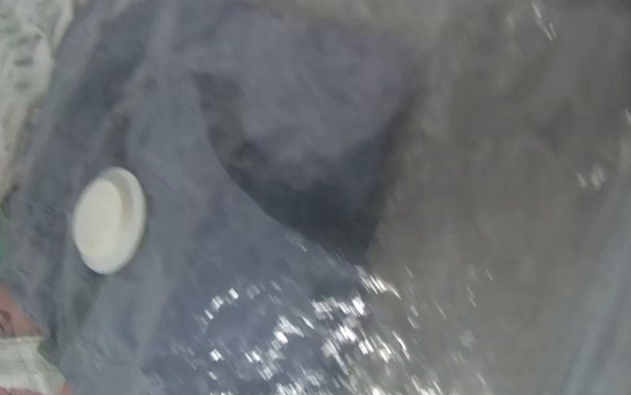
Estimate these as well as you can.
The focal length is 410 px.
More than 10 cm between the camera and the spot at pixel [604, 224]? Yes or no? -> yes
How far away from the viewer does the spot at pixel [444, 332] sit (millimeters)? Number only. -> 185
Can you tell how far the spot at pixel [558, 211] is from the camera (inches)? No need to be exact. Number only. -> 6
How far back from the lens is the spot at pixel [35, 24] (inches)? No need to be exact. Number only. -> 13
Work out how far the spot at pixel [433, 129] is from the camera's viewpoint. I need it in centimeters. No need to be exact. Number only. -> 19
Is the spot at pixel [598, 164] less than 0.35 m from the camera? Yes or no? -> yes
